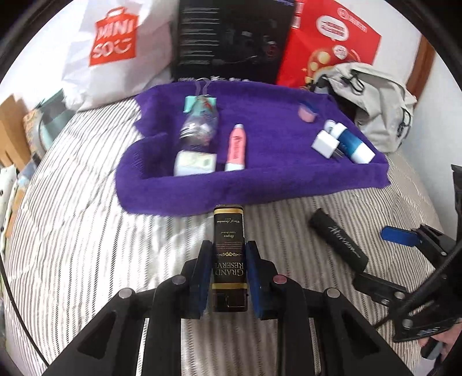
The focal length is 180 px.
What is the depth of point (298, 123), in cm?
25.1
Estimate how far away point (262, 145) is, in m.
0.204
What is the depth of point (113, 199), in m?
0.148
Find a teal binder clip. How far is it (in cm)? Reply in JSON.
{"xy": [201, 100], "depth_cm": 18.3}
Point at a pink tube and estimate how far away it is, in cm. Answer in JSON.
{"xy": [237, 147], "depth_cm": 17.8}
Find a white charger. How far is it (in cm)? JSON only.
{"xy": [326, 143], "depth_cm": 19.6}
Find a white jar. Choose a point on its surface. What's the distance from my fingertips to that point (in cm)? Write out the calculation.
Where the fingertips would meet: at (228, 246), depth ≈ 13.1 cm
White jar: at (195, 163), depth ≈ 13.9 cm
Ahead = object depth - fingertip depth = 13.9 - 13.1 = 0.8 cm
Right of the fingertips ≈ -2.6 cm
Down from the fingertips ≈ -6.4 cm
Straight-line distance = √(ahead² + right² + down²) = √(0.8² + (-2.6)² + (-6.4)²) = 7.0 cm
